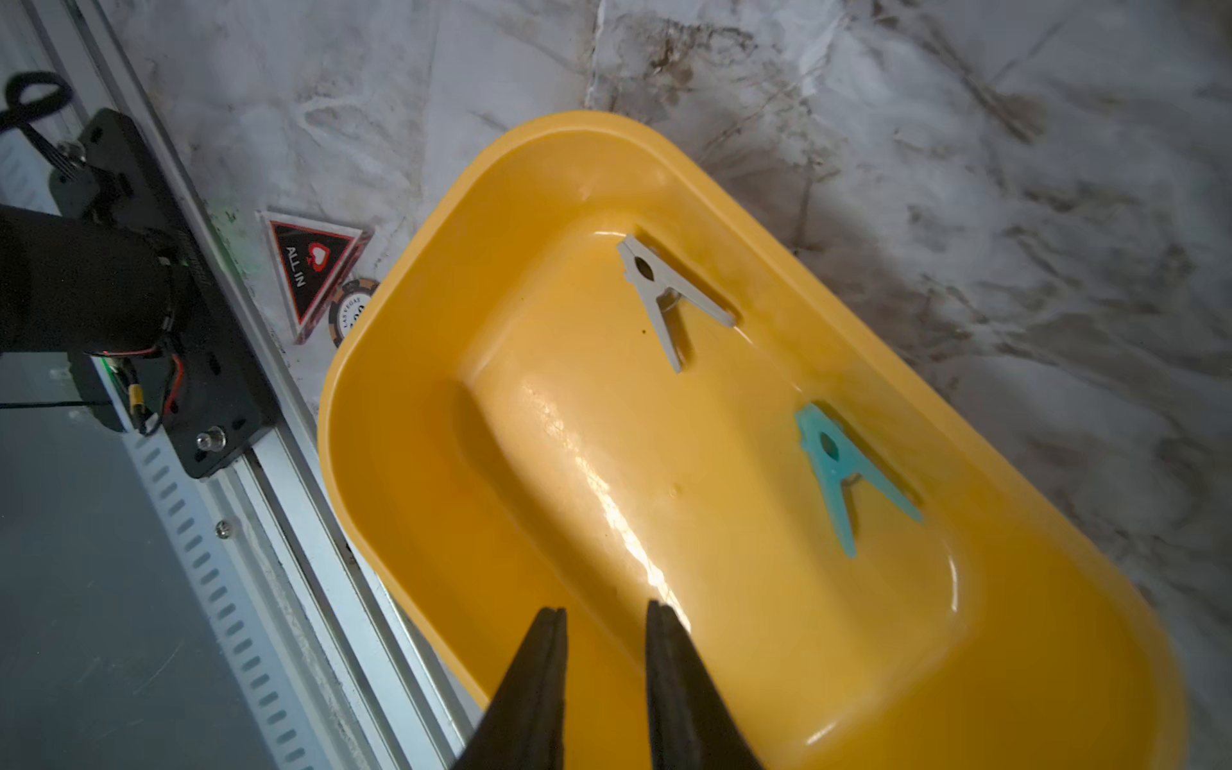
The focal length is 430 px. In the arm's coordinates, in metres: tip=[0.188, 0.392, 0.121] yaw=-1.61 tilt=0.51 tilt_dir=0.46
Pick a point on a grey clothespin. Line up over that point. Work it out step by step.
Grey clothespin: at (659, 294)
Where the gripper would land: (667, 501)
Offset right in the picture ≈ -0.003 m
Offset up in the picture ≈ 0.084 m
Picture right, in the arm's axes = (cos(yaw), sin(yaw)) = (cos(-1.61), sin(-1.61)) = (-0.039, -0.999)
Picture up, in the arm's axes = (-sin(yaw), cos(yaw)) = (0.999, -0.039)
Move = offset right × picture right + offset up × picture up = -0.003 × (-0.039, -0.999) + 0.084 × (0.999, -0.039) = (0.084, 0.000) m
Goal = tip + move = (0.188, 0.392) + (0.084, 0.000) = (0.272, 0.392) m
Distance to move = √(0.084² + 0.000²) = 0.084 m
Lined up before moving (within 0.02 m)? 0.084 ≥ 0.02, so no
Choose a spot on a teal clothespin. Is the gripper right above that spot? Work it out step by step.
Teal clothespin: at (847, 473)
Where the gripper would land: (667, 501)
Offset right in the picture ≈ 0.071 m
Offset up in the picture ≈ 0.017 m
Picture right, in the arm's axes = (cos(yaw), sin(yaw)) = (cos(-1.61), sin(-1.61)) = (-0.039, -0.999)
Picture up, in the arm's axes = (-sin(yaw), cos(yaw)) = (0.999, -0.039)
Move = offset right × picture right + offset up × picture up = 0.071 × (-0.039, -0.999) + 0.017 × (0.999, -0.039) = (0.014, -0.072) m
Goal = tip + move = (0.188, 0.392) + (0.014, -0.072) = (0.202, 0.320) m
Distance to move = √(0.014² + (-0.072)²) = 0.073 m
Lined up (within 0.02 m)? 0.073 ≥ 0.02, so no
